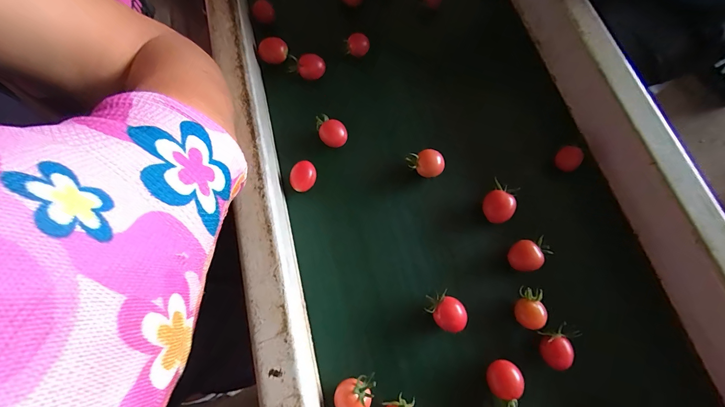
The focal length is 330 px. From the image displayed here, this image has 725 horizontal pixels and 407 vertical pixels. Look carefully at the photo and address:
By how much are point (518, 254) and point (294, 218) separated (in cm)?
20.4

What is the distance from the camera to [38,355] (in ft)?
0.208

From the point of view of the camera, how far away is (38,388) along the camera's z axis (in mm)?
63

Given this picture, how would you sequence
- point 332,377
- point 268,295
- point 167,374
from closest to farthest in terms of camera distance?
point 167,374, point 268,295, point 332,377

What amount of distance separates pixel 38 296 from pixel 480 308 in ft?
0.956

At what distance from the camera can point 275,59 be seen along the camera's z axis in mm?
362

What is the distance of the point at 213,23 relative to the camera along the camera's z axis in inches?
12.80

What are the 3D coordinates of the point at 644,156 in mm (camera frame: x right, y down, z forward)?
(236, -39, 272)

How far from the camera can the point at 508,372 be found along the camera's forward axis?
0.819 feet

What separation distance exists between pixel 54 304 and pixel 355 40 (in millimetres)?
365

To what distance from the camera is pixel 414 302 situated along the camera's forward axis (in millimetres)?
290

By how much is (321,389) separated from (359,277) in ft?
0.314

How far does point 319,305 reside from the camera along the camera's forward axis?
290 millimetres

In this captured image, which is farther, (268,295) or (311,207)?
(311,207)

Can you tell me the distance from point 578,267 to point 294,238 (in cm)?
31.6

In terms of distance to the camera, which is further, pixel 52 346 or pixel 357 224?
pixel 357 224

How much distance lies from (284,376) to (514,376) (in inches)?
6.71

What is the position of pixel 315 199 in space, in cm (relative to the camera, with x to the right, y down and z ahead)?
(-4.7, -0.4, 32.5)

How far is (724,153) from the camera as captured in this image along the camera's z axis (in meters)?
0.901

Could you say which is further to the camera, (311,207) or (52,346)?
(311,207)

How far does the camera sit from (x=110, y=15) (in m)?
0.239

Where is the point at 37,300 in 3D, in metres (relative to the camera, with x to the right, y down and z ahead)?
(-0.064, 0.019, 0.064)

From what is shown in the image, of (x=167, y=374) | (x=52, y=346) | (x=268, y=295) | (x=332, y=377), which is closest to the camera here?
(x=52, y=346)
